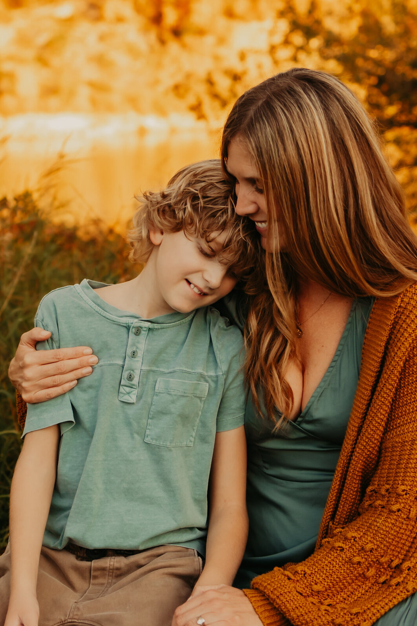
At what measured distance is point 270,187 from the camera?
7.89 feet

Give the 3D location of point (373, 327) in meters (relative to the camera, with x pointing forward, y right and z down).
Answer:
(2.49, 0.42, 0.04)

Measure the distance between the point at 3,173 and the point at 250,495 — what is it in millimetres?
3647

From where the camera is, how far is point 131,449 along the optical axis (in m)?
2.52

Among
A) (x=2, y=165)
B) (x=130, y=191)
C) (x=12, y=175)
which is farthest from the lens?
(x=130, y=191)

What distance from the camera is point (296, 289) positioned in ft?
8.84

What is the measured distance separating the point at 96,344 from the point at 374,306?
73cm

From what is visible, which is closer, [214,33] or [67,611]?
[67,611]

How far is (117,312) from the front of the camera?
2.59 meters

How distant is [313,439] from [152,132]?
41.4 metres

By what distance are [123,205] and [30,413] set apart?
381cm

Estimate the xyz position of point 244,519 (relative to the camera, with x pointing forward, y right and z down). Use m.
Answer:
(2.58, 0.10, 0.54)

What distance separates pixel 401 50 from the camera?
8.83 metres

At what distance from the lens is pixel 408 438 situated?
2402mm

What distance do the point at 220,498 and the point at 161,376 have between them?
36 cm

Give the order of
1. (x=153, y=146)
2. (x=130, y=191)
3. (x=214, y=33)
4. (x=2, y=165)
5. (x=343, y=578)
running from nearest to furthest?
(x=343, y=578), (x=2, y=165), (x=130, y=191), (x=153, y=146), (x=214, y=33)

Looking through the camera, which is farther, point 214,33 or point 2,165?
point 214,33

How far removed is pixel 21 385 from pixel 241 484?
2.10 feet

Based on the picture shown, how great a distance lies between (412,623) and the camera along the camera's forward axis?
234 cm

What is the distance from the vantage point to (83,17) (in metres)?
57.1

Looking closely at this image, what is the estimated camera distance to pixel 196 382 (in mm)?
2546

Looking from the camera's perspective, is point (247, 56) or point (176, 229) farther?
point (247, 56)

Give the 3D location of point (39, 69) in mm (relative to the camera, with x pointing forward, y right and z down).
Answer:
(51346, -9097, -13061)
